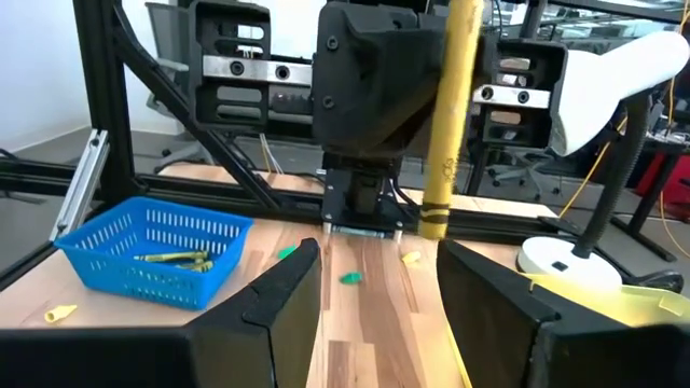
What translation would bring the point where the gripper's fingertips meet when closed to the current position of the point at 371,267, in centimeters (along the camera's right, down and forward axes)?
(1.4, 7.7, 34.3)

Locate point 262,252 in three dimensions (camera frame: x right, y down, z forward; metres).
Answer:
(-0.115, 0.076, 0.448)

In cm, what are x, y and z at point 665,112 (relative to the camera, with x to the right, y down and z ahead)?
(230.8, -59.7, 255.6)

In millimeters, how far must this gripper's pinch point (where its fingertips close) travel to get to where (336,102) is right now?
72

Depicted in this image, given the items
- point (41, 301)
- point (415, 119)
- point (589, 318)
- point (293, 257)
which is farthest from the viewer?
point (41, 301)

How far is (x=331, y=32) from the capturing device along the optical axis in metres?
0.144

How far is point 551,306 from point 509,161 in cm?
362.3

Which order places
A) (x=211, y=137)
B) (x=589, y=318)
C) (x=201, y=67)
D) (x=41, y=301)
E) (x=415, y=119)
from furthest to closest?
1. (x=211, y=137)
2. (x=41, y=301)
3. (x=201, y=67)
4. (x=415, y=119)
5. (x=589, y=318)

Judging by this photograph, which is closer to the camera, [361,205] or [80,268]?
[80,268]

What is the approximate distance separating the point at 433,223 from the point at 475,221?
0.518 metres

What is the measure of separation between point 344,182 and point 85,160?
378mm

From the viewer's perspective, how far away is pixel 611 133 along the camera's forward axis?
202.7 centimetres

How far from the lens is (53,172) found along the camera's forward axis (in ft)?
1.717

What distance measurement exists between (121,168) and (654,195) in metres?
3.446

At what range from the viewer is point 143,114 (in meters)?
2.804

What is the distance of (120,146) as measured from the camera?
1.570 ft

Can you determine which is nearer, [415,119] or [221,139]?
[415,119]

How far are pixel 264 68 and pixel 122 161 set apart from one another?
17.05 inches

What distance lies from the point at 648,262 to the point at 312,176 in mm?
2712

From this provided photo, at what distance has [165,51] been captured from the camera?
2336mm

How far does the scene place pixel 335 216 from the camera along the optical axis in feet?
1.699

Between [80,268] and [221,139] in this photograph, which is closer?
[80,268]

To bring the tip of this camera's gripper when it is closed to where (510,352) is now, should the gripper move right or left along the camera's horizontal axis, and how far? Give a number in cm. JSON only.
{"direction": "right", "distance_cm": 2.0}

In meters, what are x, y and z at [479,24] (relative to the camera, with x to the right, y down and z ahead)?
(0.032, -0.043, 0.087)

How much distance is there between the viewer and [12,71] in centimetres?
212.9

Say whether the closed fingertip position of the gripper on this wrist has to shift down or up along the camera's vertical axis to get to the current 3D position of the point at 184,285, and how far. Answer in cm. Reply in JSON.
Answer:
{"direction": "down", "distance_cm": 6.6}

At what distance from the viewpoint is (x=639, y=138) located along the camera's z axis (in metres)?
0.429
